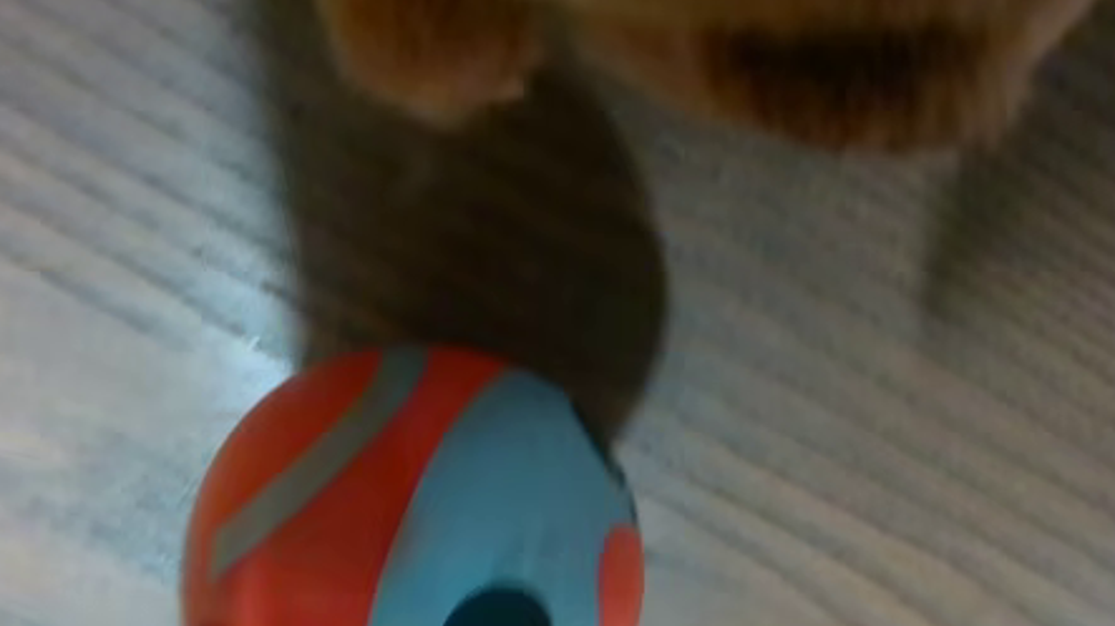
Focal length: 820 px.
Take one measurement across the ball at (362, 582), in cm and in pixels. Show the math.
Real span ≈ 5.2 cm
Edges: (186, 597), (640, 560)
Span in pixels = √((640 − 186)² + (597 − 560)²) = 456 px
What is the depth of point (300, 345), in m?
0.13
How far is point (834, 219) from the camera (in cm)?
11.6
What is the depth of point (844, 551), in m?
0.14
